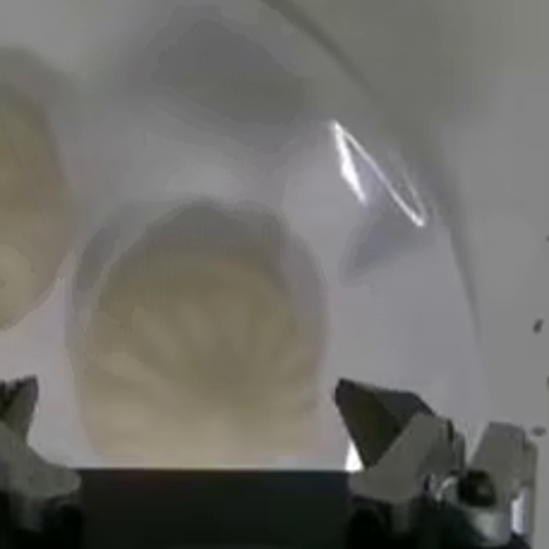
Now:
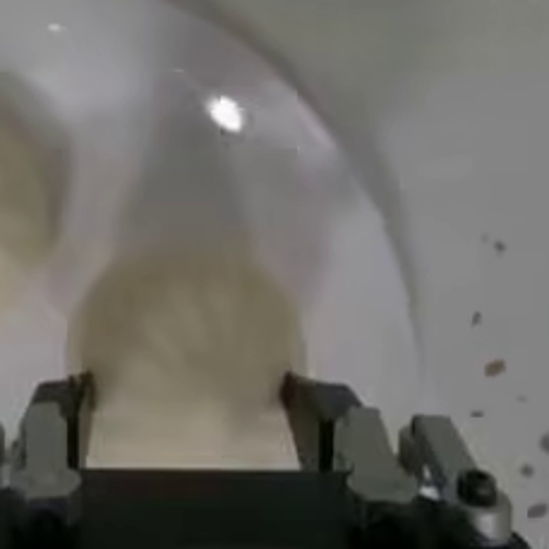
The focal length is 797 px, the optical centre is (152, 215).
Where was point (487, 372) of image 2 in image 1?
out of view
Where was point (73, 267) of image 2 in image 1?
[95, 269]
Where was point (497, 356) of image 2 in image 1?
out of view
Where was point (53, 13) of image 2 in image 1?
out of view
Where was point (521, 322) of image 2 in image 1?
out of view
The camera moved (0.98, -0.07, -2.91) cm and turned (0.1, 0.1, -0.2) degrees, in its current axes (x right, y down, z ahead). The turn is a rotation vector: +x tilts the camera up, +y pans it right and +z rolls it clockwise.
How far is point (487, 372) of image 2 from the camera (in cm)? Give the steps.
In image 1: out of view, so can't triangulate
Depth by eye ~ 32.2 cm
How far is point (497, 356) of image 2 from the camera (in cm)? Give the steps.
In image 1: out of view, so can't triangulate
Depth by eye ~ 32.3 cm
